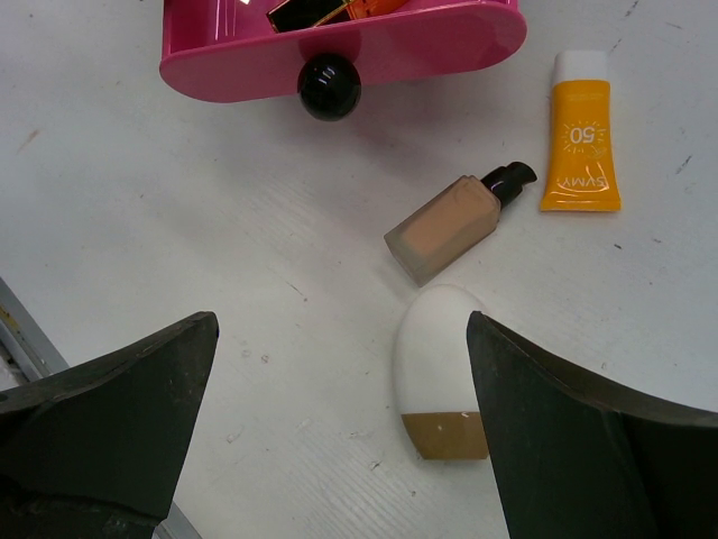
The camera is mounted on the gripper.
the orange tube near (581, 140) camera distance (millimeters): 275
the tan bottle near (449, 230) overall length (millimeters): 101
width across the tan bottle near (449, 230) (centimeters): 4
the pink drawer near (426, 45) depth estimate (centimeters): 20
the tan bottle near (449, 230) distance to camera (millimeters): 264
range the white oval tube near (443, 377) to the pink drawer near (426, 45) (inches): 7
